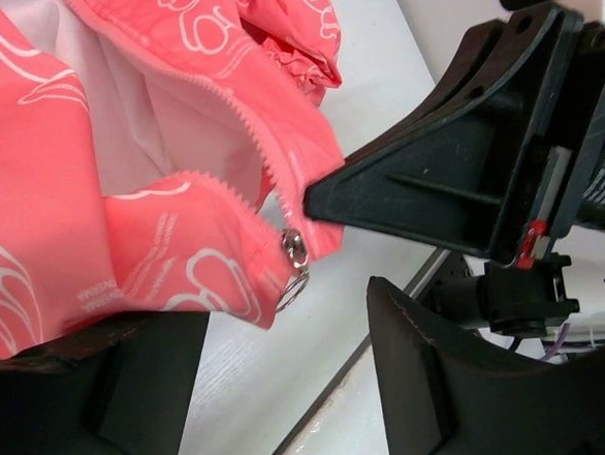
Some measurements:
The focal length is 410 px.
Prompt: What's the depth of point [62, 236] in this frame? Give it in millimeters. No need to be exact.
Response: Approximately 92 millimetres.

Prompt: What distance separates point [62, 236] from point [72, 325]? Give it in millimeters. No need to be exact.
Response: Approximately 21 millimetres.

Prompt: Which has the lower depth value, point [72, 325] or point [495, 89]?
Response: Point [72, 325].

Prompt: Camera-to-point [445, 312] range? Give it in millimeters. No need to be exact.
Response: Approximately 481 millimetres.

